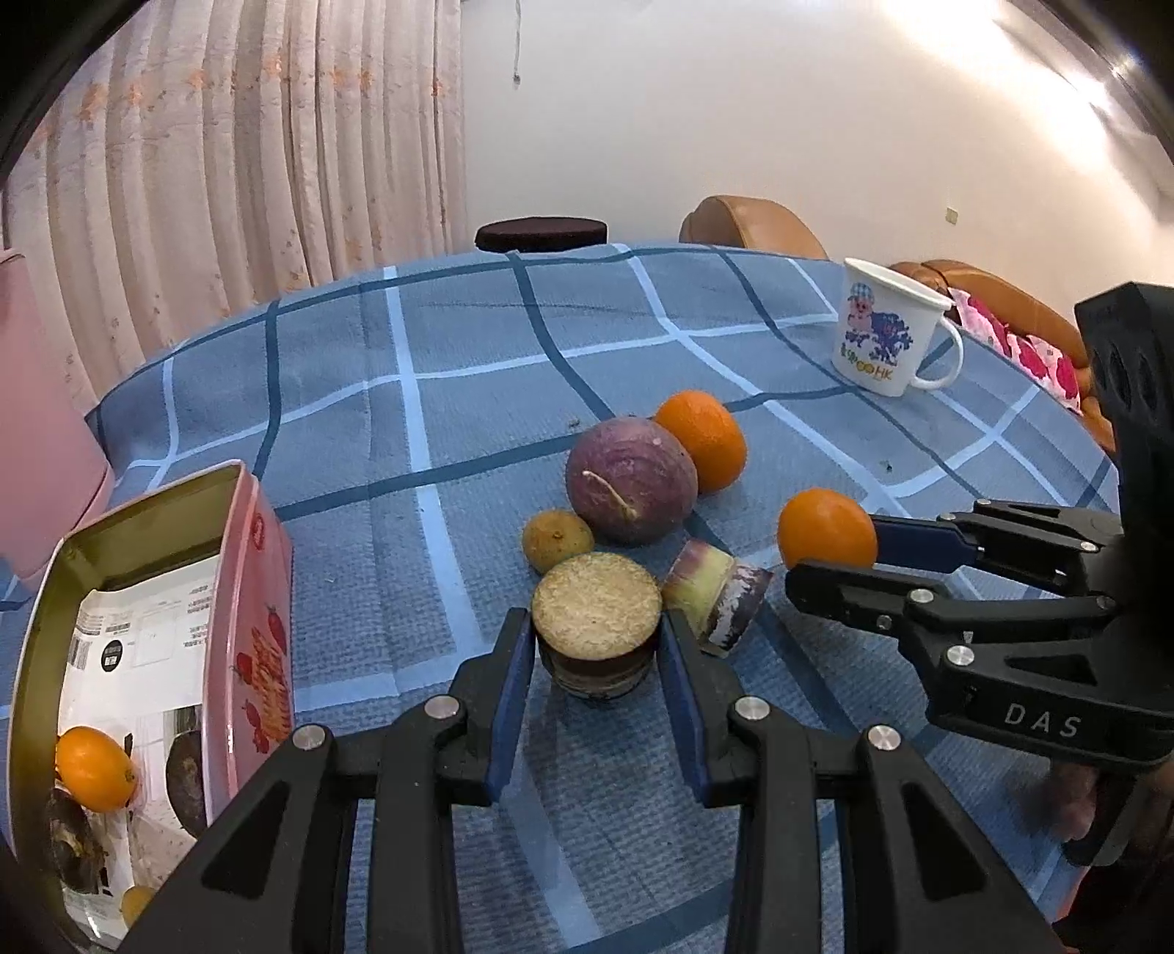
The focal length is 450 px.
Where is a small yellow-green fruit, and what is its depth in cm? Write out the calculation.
Location: (556, 541)
Opposite edges: (523, 552), (584, 522)
Size in the image = sqrt((584 - 523)^2 + (552 - 522)^2) = 68 px
True size: about 2.5 cm
Distance from the camera = focal length * true size / size in the image = 450 * 2.5 / 68 = 16.5 cm
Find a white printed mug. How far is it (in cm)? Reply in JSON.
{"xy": [885, 331], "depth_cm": 27.4}
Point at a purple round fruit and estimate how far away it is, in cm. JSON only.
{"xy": [629, 481], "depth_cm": 15.3}
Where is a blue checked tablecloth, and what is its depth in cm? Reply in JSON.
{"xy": [441, 346], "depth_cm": 29.9}
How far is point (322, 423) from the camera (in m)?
0.245
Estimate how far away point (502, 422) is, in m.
0.245
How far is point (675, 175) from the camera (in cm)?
189.8
